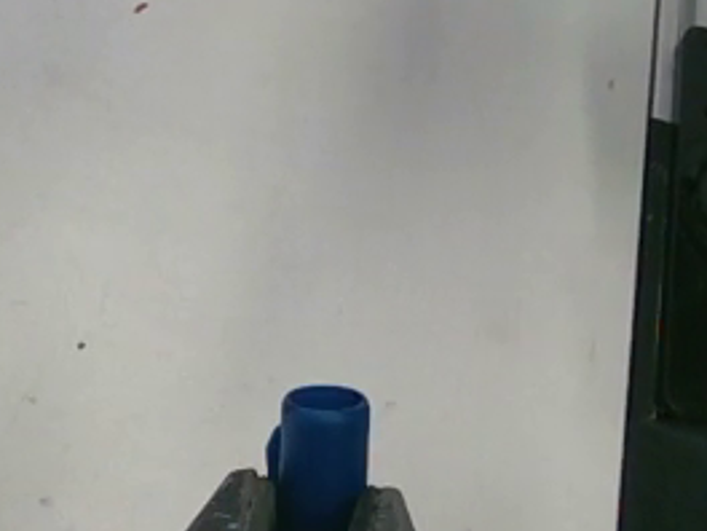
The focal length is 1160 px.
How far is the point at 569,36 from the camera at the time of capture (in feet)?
1.779

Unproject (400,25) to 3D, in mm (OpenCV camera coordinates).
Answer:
(21, -105, 527)

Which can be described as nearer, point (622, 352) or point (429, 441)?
point (429, 441)

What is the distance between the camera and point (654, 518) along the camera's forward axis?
43.3 cm

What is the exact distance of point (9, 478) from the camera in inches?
15.66

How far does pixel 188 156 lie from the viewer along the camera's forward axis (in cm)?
47.4

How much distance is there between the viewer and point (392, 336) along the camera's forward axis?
17.77 inches

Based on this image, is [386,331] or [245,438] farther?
[386,331]

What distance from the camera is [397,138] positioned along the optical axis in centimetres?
49.7

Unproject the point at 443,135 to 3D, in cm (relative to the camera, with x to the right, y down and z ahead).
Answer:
(3.8, -5.4, 50.2)

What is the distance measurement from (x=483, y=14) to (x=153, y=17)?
14.8cm

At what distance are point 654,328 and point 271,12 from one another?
21.3 cm

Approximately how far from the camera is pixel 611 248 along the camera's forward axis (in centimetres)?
49.1

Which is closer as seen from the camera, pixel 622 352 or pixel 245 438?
pixel 245 438

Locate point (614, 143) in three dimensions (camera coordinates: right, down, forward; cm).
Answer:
(11.5, -5.3, 51.8)

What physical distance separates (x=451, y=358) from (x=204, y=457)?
10.4 cm

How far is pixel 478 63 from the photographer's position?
524 millimetres

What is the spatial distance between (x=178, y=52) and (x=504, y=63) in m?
0.144

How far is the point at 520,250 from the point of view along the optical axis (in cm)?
48.2

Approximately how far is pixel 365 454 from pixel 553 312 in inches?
13.44

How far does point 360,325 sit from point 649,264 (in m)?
0.130
